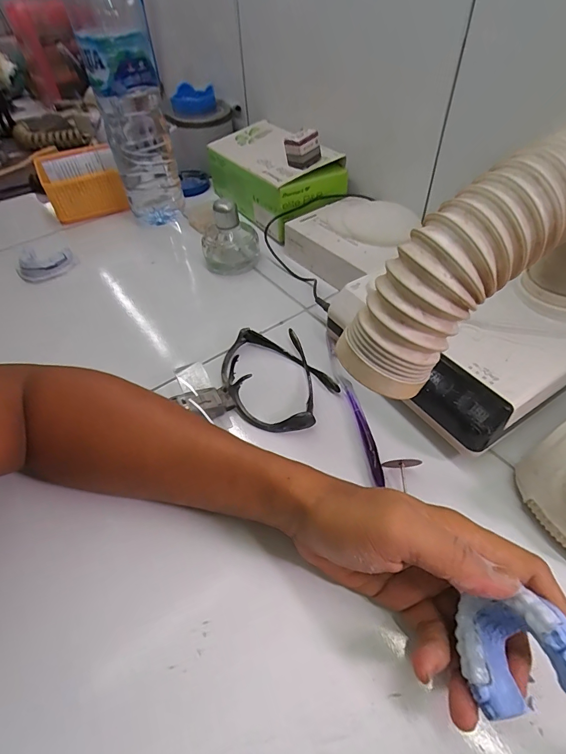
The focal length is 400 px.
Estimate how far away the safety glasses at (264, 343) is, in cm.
39.0
